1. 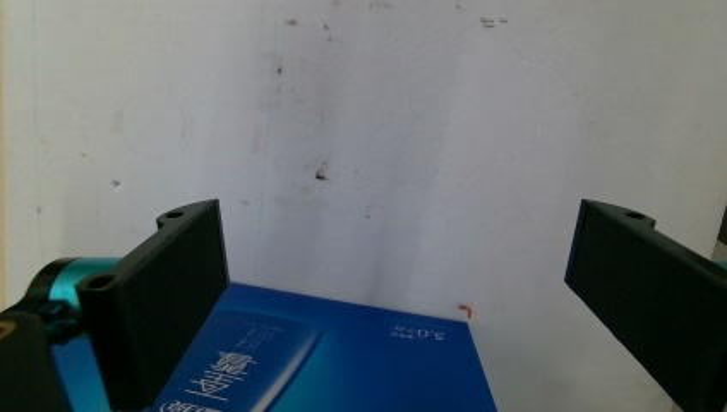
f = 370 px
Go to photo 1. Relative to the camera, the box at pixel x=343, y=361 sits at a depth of 192 mm.
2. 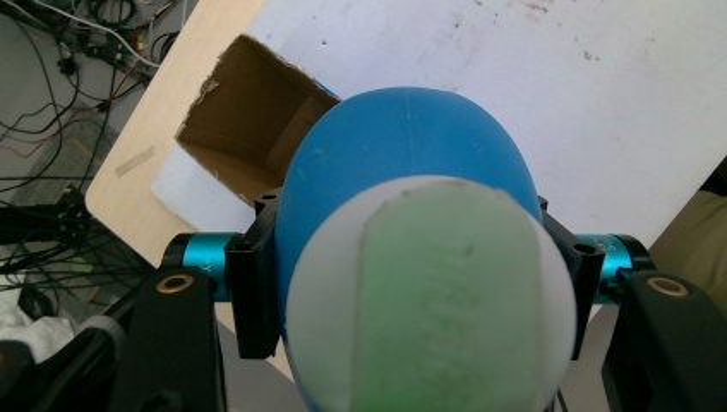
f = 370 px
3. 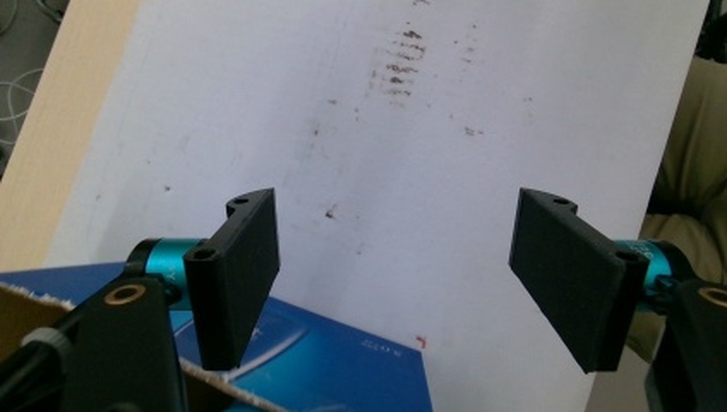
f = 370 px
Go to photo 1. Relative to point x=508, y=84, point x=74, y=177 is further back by 42 mm.
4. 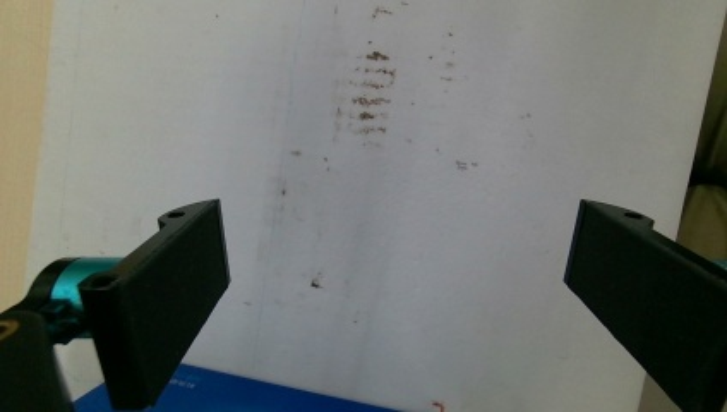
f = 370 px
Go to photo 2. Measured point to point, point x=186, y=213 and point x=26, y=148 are 1264 mm apart.
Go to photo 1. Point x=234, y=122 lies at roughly 258 mm from the camera.
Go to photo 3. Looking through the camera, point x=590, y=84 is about 325 mm away.
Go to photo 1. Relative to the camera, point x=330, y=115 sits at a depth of 250 mm.
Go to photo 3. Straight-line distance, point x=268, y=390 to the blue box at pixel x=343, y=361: 74 mm.
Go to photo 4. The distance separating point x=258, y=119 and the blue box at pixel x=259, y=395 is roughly 210 mm.
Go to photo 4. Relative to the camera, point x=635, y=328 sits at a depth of 80 mm.
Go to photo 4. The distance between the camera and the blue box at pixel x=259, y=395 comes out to 279 mm.
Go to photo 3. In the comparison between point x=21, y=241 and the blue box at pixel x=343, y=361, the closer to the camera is the blue box at pixel x=343, y=361.
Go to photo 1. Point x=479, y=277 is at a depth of 253 mm.
